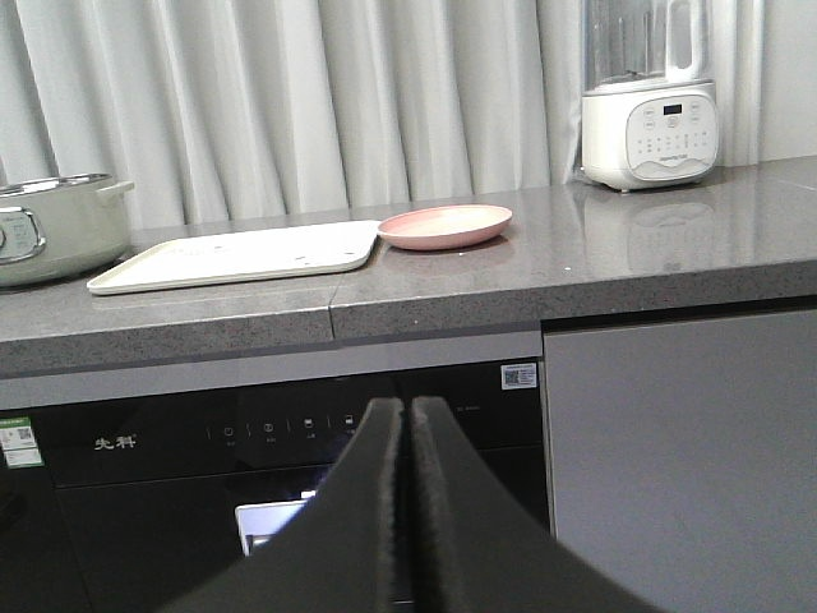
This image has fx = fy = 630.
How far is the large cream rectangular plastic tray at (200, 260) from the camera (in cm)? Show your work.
Actual span ≈ 38.1 cm
Opposite edges: (107, 270), (373, 243)
Apparent span = sqrt((373 - 107)^2 + (270 - 243)^2) = 267 px
Distance from the camera = focal length * actual span / apparent span = 630 * 38.1 / 267 = 89.9 cm
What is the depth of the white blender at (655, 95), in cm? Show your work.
Actual span ≈ 21.0 cm
Opposite edges: (584, 95), (714, 95)
Apparent span = 714 - 584 = 130 px
Distance from the camera = focal length * actual span / apparent span = 630 * 21.0 / 130 = 101.8 cm
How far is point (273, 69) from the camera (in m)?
1.242
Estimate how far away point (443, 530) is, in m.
0.075
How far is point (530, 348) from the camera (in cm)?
70.7
